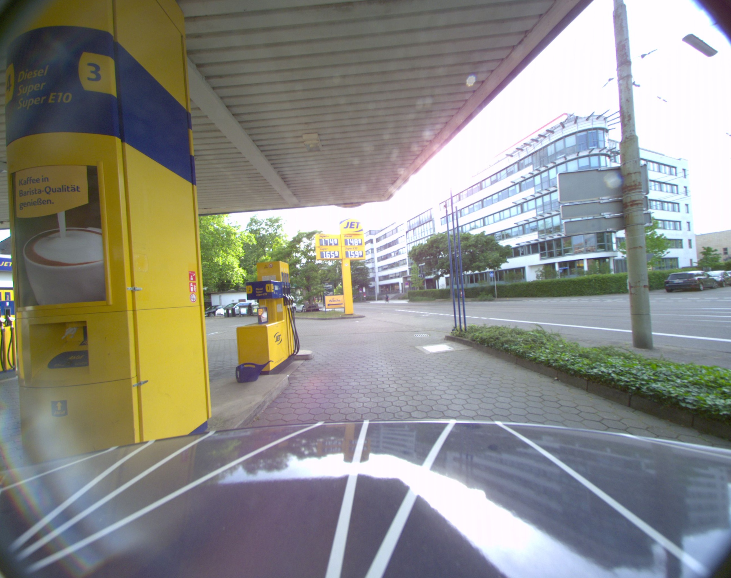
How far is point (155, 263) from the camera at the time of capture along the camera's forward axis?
2.26 metres

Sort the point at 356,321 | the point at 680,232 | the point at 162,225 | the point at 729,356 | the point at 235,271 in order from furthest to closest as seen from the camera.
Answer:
the point at 680,232, the point at 235,271, the point at 356,321, the point at 729,356, the point at 162,225

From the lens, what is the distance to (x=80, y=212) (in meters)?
1.78

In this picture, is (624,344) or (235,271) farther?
(235,271)

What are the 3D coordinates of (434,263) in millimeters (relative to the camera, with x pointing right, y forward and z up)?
(9288, 35218, 3925)

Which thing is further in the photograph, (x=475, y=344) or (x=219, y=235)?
(x=219, y=235)

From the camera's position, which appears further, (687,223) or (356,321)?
(687,223)

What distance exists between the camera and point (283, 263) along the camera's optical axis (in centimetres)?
2642

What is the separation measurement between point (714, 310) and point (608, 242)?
79.0 feet

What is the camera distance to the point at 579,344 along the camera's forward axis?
24.7 feet

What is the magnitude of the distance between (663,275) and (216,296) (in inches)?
2000

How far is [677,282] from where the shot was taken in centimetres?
2096

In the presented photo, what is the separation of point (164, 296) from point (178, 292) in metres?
0.18

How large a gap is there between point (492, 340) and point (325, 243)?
1613 cm

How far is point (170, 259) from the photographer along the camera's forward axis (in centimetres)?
243

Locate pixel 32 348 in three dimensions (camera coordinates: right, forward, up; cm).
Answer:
(-226, 173, -38)

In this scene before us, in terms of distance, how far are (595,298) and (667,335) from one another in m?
18.0

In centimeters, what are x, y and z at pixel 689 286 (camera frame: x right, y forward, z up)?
(2576, 2048, 39)

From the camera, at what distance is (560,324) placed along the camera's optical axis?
11.2 metres

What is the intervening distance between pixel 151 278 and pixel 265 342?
2.63 meters

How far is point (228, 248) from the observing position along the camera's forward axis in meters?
38.8

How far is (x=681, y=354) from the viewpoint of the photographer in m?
5.98

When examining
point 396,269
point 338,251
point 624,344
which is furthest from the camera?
point 396,269
